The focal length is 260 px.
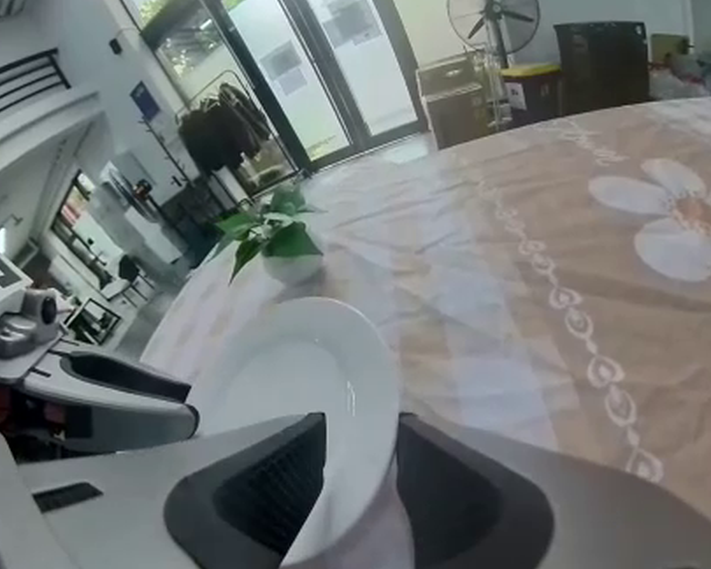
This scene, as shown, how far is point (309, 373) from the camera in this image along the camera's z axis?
0.14m

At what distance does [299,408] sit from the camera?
0.446 feet

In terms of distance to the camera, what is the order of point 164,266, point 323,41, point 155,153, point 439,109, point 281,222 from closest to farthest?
1. point 281,222
2. point 439,109
3. point 323,41
4. point 155,153
5. point 164,266

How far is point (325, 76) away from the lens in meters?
2.37

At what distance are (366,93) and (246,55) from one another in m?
1.39

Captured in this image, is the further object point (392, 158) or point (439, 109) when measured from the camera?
point (392, 158)

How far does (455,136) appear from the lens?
6.441 ft

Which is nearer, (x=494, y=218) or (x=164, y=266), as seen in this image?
(x=494, y=218)

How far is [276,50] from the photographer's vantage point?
2166 mm

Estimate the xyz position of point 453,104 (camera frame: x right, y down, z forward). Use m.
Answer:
(0.782, -1.452, 1.777)

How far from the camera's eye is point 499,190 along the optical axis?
0.745ft

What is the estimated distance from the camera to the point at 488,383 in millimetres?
123

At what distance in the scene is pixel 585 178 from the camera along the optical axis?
0.609ft

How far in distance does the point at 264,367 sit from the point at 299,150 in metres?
3.35

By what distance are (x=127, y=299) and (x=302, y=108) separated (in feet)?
13.33

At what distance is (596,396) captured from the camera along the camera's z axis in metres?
0.09

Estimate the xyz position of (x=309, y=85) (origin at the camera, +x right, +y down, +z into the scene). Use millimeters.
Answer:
(-518, -2180, 2442)

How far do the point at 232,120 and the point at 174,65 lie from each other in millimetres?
1266

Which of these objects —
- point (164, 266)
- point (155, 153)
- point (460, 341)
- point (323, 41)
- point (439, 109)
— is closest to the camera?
point (460, 341)

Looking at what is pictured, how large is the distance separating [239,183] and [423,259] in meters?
3.66

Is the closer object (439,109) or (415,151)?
(439,109)

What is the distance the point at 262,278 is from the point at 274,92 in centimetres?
318.5

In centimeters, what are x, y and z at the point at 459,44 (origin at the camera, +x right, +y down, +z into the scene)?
(102.6, -242.7, 196.9)
